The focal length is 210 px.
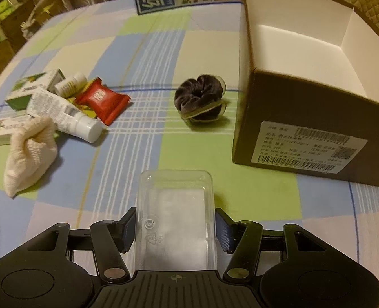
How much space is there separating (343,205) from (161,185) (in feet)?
0.650

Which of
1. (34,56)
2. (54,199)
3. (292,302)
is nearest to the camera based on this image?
(292,302)

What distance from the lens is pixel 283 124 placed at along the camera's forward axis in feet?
0.487

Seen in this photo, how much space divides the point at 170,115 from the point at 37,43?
1.700 ft

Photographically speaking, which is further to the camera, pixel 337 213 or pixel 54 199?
pixel 54 199

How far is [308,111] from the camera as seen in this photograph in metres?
0.131

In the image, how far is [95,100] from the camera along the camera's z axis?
252 mm

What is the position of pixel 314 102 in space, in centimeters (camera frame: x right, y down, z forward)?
(8.5, -3.5, 12.2)

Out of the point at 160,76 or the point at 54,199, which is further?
the point at 160,76

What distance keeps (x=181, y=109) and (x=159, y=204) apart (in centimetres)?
12.3

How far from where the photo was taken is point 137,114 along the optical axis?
10.25 inches

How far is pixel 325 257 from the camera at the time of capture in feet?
0.190

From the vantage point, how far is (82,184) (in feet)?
0.695

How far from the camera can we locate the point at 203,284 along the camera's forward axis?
0.173 ft

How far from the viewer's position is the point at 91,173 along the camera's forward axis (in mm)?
218

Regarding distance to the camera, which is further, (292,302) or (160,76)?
(160,76)

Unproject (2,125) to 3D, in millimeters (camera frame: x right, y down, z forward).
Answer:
(-299, -50, 240)

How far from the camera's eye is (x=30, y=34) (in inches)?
31.16

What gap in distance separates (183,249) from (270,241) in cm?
5.7

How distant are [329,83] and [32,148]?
0.434 metres

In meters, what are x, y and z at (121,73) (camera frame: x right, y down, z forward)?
(-0.105, -0.127, 0.305)

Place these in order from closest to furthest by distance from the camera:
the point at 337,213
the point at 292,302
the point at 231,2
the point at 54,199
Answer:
the point at 292,302, the point at 337,213, the point at 54,199, the point at 231,2

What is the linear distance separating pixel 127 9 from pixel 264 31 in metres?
0.358
